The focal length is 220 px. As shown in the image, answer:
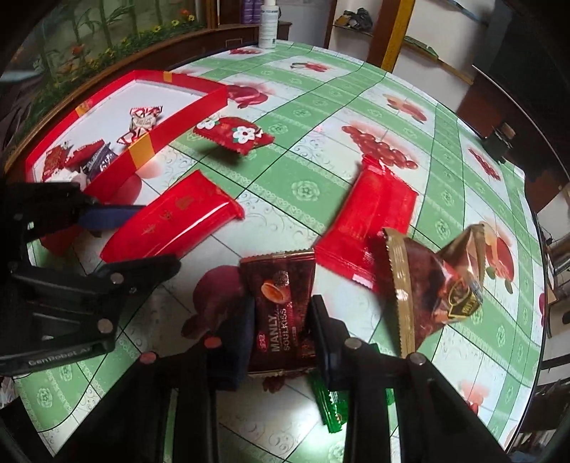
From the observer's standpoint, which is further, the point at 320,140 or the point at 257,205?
the point at 320,140

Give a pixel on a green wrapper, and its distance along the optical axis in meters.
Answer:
(330, 405), 0.103 meters

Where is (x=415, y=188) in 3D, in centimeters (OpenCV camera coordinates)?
(13.6, -5.8, 18.6)

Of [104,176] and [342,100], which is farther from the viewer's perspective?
[342,100]

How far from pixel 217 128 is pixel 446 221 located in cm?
22.8

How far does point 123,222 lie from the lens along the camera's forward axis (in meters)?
0.128

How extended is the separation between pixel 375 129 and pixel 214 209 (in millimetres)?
222

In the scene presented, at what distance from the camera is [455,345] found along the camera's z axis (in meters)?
0.122

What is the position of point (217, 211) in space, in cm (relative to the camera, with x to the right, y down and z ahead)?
(-4.2, -2.2, 13.7)

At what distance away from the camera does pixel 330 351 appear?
0.245ft

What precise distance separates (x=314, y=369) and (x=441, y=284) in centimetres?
9.2

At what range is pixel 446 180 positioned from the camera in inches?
7.97

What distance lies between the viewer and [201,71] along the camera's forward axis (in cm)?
29.2

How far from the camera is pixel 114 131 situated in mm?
195

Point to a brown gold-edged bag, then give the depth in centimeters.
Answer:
[435, 281], 10.8 centimeters

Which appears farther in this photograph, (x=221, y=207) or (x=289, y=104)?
(x=289, y=104)

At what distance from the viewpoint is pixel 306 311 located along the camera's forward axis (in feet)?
0.369

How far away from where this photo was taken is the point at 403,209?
0.505 ft
